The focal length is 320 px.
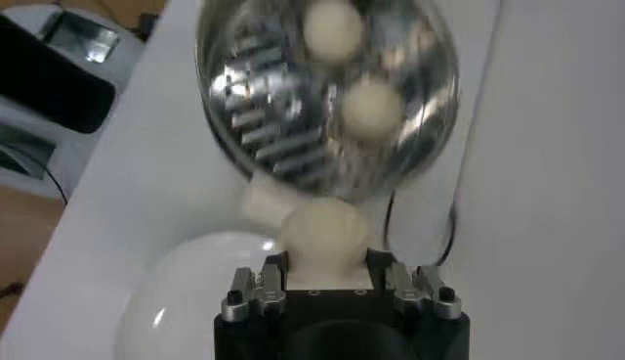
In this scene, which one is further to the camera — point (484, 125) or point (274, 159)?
point (484, 125)

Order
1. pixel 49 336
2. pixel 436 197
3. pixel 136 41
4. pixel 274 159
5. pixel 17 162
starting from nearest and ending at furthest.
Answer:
pixel 274 159 < pixel 49 336 < pixel 436 197 < pixel 17 162 < pixel 136 41

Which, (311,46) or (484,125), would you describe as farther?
(484,125)

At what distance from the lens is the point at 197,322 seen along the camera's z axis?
0.475 meters

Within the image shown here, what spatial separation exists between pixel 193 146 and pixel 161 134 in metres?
0.053

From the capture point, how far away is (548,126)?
67.0 cm

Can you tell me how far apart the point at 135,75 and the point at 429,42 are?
44.8cm

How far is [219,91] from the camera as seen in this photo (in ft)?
1.257

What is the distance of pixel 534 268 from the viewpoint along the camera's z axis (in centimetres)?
61.5

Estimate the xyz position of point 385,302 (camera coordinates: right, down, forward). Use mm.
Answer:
(34, 56, 155)

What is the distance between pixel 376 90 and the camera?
0.393 m

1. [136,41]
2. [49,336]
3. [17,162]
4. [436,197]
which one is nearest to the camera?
[49,336]

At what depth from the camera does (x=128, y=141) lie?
0.497 meters

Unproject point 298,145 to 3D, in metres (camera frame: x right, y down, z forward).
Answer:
(-0.020, -0.050, 0.397)

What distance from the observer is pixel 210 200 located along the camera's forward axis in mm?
509

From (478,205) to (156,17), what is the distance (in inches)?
50.56

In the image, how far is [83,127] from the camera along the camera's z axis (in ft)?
3.008

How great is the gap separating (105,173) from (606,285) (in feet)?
3.096

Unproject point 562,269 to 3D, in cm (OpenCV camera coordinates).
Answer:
(48.9, 16.4, 62.8)

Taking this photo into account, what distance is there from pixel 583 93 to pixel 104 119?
1.234m

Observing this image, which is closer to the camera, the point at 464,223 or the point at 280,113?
the point at 280,113

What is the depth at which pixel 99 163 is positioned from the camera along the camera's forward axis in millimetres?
483

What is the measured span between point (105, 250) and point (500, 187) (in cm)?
69.3
